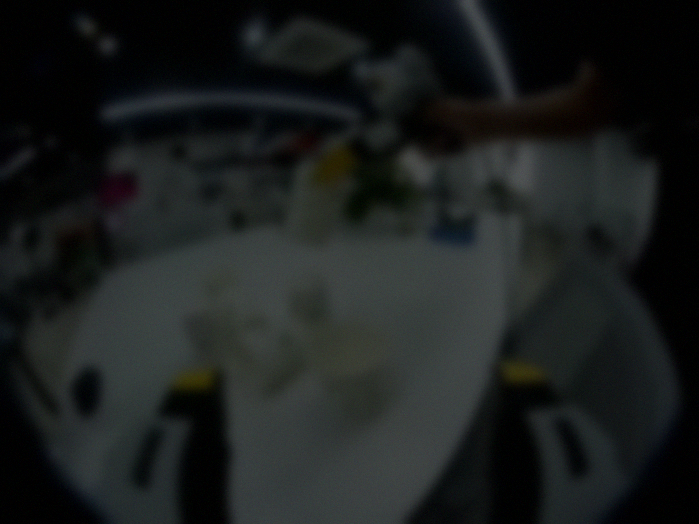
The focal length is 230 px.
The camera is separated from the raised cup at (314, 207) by 22.8 cm.
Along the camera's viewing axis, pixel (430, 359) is 27.0 cm out.
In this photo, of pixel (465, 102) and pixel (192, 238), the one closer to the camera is pixel (465, 102).
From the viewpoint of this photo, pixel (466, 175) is 481.5 cm away.
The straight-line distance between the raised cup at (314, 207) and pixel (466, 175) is 571.4 cm.
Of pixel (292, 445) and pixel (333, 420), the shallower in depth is pixel (292, 445).
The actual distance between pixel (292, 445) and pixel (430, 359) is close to 19.8 cm.
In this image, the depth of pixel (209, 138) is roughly 404.6 cm.
